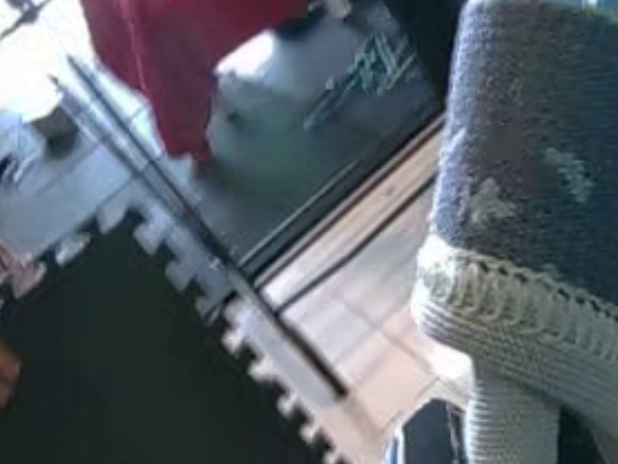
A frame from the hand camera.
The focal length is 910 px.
Q1. From where the camera is, is point x=570, y=239 the more distant one compared to point x=190, y=286?
A1. No.

Q2. What's the distance from my viewpoint to point x=605, y=418?
A2. Around 0.079 m.

Q3. Point x=99, y=259 is how far from the camera?
A3. Around 0.974 m.

Q4. Work out which of point x=520, y=213 and point x=81, y=295 is closer to the camera.
A4. Point x=520, y=213.

Q5. If I'm looking through this camera, how far away is point x=34, y=335?
A5. Around 0.976 m.

Q6. how far is point x=190, y=286 from point x=34, y=335 in real life
A6. Around 0.166 m.

